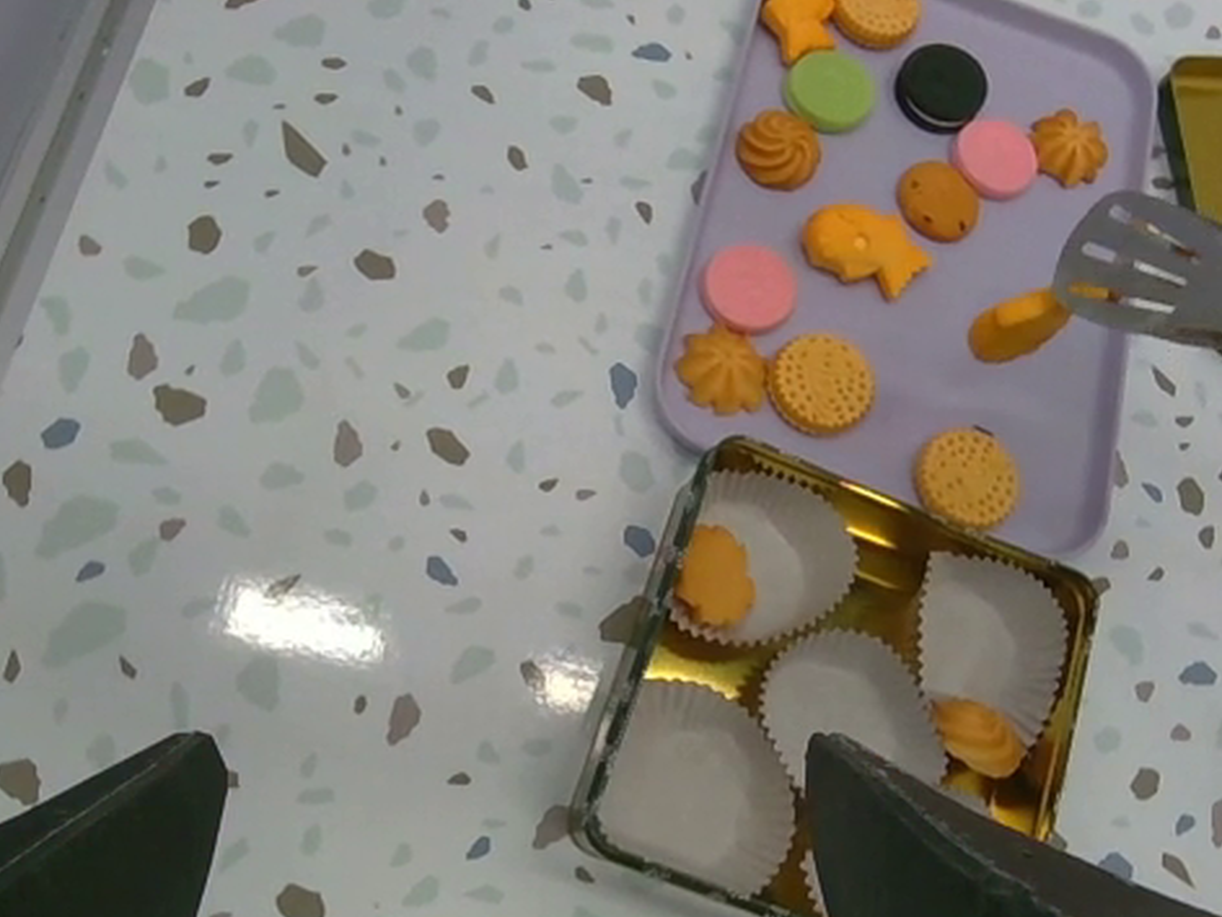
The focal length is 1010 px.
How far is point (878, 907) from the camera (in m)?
0.115
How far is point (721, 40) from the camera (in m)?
0.512
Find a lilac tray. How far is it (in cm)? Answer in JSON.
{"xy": [1047, 402], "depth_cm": 48.2}
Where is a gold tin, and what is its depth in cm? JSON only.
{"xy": [897, 537], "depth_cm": 42.2}
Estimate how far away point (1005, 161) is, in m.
0.508
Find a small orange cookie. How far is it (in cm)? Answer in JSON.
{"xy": [822, 384], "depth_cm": 45.6}
